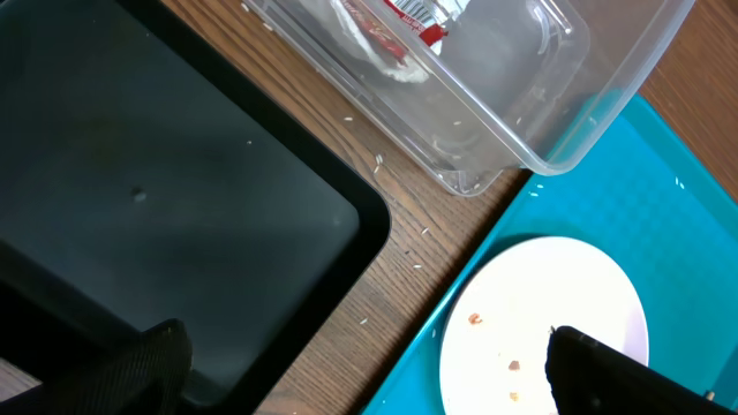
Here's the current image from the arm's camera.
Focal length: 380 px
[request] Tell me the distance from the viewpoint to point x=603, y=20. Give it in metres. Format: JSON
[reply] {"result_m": 0.292}
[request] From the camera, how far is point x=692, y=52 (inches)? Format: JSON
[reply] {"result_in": 14.2}
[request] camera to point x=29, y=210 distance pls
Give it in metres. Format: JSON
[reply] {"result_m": 0.217}
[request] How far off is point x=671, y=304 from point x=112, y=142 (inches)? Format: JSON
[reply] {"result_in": 18.6}
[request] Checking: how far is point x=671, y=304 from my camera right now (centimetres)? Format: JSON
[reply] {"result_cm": 34.5}
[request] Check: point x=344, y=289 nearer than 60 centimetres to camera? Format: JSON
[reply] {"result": true}
